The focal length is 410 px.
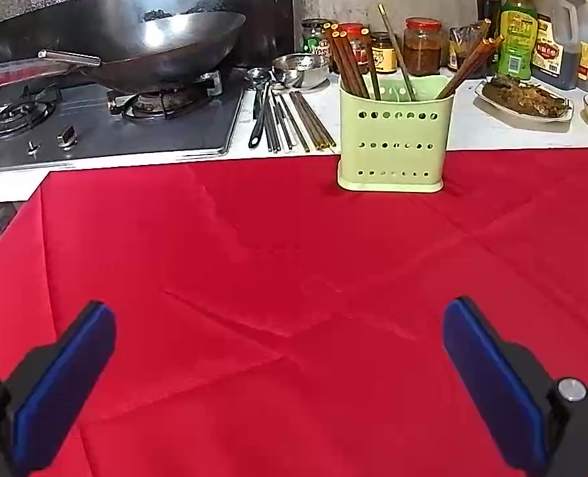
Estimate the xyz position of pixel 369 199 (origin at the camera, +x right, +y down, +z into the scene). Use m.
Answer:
(0.097, -0.049, 0.513)

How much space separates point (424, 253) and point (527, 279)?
0.122 meters

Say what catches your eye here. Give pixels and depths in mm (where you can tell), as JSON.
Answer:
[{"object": "wok", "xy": [160, 53]}, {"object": "pale green utensil holder", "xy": [393, 135], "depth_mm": 472}, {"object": "red cloth", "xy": [279, 277], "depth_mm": 422}]

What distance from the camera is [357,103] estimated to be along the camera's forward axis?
1.476 feet

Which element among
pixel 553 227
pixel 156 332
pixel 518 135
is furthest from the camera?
pixel 518 135

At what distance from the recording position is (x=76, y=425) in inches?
11.42

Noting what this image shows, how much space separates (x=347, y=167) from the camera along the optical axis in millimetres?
518

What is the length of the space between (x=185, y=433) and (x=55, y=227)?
1.173 feet

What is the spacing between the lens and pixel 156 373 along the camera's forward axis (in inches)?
13.20

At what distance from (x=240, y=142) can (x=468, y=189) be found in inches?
14.32

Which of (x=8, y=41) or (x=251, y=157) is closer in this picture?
(x=251, y=157)

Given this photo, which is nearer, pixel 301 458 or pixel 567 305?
pixel 301 458

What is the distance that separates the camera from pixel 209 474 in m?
0.267

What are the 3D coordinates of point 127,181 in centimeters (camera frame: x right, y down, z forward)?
(-25.0, -8.2, 57.2)

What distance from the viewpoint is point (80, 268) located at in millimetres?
436

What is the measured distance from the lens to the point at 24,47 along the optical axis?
0.851m

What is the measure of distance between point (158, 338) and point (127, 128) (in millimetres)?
487

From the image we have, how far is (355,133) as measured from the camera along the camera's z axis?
1.568 ft
